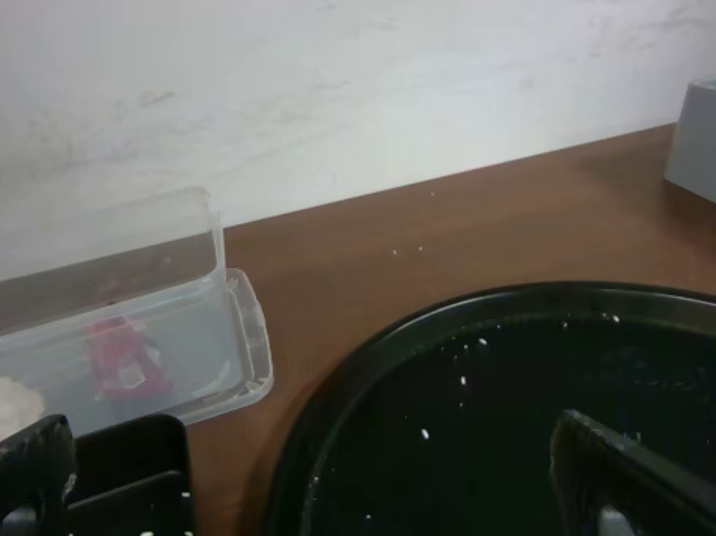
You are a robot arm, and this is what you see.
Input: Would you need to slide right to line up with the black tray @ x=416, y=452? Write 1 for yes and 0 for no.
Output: 1
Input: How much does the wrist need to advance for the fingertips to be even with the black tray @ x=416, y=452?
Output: approximately 139 mm
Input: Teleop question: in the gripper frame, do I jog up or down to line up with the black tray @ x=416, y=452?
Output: down
